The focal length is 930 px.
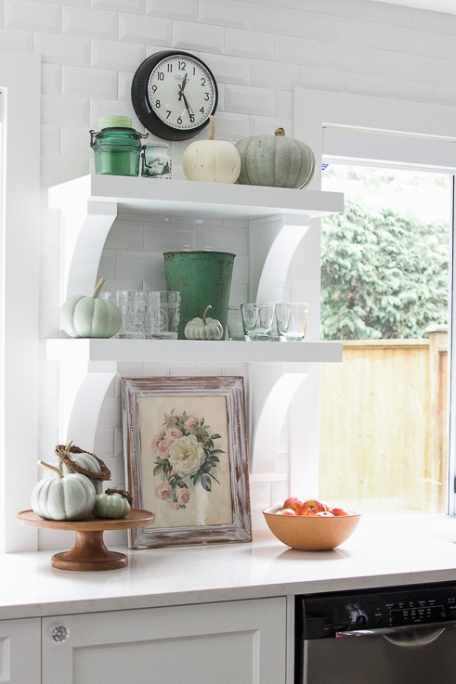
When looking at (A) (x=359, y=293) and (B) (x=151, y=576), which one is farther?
(A) (x=359, y=293)

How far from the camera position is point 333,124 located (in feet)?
9.50

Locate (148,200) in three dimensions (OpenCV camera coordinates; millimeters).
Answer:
(-205, -361, 2406)

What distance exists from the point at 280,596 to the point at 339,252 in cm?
130

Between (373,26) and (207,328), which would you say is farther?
(373,26)

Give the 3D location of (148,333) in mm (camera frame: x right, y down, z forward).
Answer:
(-209, -21, 2433)

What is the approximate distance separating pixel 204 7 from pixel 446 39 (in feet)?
2.76

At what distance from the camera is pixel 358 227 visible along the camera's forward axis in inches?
123

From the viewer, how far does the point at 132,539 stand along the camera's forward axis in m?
2.57

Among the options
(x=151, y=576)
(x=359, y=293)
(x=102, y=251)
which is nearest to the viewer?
(x=151, y=576)

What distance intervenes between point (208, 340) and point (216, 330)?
1.4 inches

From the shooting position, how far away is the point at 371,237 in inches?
123

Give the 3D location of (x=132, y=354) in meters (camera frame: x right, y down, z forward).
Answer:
(-0.24, 0.03, 2.31)

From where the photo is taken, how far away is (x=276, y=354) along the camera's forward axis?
8.18ft

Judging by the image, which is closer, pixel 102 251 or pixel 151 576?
pixel 151 576

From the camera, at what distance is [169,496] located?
2.64 metres

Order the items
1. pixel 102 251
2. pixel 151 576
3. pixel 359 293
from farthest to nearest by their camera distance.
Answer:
pixel 359 293
pixel 102 251
pixel 151 576

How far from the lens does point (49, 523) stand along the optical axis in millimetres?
2231

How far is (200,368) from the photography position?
9.03 ft

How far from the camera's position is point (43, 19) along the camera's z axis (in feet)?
8.45

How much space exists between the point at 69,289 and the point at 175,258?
299mm

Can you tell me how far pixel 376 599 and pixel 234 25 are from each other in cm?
169

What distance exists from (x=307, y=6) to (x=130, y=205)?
91cm
